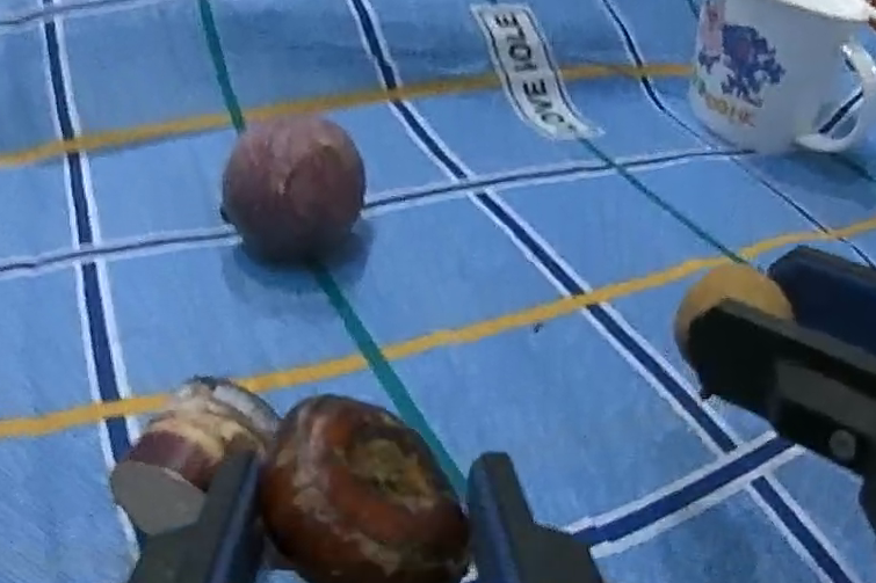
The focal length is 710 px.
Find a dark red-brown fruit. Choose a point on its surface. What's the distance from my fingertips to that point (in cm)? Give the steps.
Where the fingertips would meet: at (364, 479), depth ~ 13.1 cm
Dark red-brown fruit: at (357, 503), depth ~ 10.6 cm
Ahead = object depth - fingertip depth = 10.6 - 13.1 = -2.5 cm
Right of the fingertips ~ -0.1 cm
Down from the fingertips ~ -0.3 cm
Straight-line distance = sqrt(ahead**2 + right**2 + down**2) = sqrt((-2.5)**2 + (-0.1)**2 + (-0.3)**2) = 2.5 cm
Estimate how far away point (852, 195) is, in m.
0.309
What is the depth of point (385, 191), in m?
0.282
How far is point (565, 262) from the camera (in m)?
0.248
